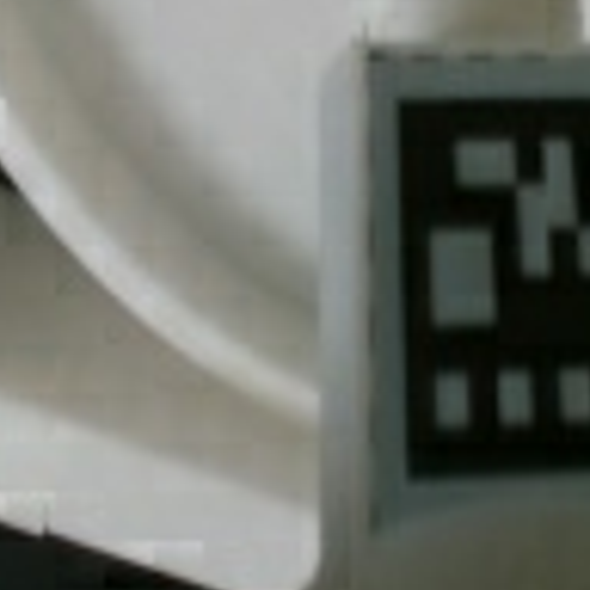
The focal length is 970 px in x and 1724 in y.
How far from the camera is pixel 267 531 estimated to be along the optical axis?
0.194 metres

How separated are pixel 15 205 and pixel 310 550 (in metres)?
0.069

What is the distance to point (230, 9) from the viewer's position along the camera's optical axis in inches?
6.90

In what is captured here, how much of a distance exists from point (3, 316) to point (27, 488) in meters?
0.019

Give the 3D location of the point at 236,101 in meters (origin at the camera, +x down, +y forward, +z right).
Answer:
(-0.020, 0.181, -0.011)

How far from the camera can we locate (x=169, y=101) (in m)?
0.183

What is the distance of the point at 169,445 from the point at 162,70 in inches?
1.58

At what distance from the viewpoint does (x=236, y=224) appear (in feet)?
0.616

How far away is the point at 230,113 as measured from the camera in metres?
0.182

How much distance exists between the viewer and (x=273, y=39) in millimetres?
176

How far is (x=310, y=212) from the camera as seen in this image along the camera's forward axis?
0.189 meters

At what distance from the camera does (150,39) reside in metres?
0.180

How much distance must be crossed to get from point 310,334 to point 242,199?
0.020 metres

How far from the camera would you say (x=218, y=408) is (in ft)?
0.639

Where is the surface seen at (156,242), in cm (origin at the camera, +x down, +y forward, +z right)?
(-0.5, 18.5, -2.5)

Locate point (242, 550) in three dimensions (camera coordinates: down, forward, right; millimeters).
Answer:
(28, 197, -10)
